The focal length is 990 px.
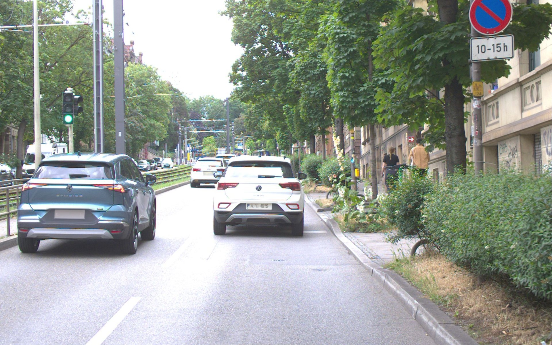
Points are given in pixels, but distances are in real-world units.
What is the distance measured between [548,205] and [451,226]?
7.74 ft

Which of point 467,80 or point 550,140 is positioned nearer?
point 467,80

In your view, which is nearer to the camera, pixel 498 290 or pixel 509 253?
pixel 509 253

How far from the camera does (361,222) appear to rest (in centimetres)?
1980

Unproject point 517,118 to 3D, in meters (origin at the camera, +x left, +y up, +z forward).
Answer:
(-5.15, 1.07, 20.88)

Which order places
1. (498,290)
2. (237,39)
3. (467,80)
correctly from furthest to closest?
1. (237,39)
2. (467,80)
3. (498,290)

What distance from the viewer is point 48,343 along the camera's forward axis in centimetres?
804

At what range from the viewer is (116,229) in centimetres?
1401

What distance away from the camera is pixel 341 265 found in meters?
14.2

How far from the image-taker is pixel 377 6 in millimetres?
20405

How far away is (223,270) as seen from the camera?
533 inches

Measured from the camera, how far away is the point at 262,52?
46.2 m

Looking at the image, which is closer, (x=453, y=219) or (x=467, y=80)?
(x=453, y=219)

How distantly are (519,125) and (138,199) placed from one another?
31.0 ft

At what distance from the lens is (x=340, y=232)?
781 inches

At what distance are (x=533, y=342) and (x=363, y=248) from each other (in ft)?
30.1

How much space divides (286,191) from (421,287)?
26.3ft

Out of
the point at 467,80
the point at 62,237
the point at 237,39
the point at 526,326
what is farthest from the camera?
the point at 237,39

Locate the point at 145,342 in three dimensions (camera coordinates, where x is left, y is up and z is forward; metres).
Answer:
(1.07, -1.43, 8.17)

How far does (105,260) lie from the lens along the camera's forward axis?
14.7m

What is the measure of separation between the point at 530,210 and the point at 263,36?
39.7 metres

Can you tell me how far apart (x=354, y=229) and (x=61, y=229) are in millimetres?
7385

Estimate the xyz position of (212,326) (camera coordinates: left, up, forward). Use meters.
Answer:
(0.56, -1.42, 8.93)
